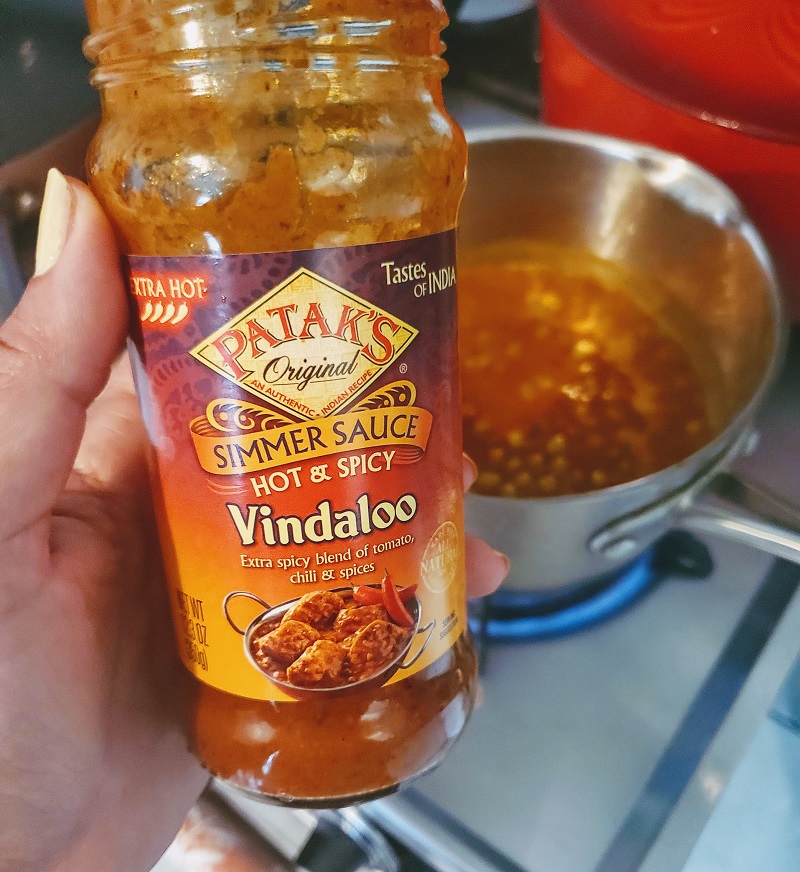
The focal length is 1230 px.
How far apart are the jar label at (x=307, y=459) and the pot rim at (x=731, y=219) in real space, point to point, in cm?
23.8 centimeters.
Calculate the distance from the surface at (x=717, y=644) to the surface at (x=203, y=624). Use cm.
19.7 centimeters.
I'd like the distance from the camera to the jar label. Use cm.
30.2 centimeters.
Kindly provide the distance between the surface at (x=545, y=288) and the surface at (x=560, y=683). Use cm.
19.0 centimeters.
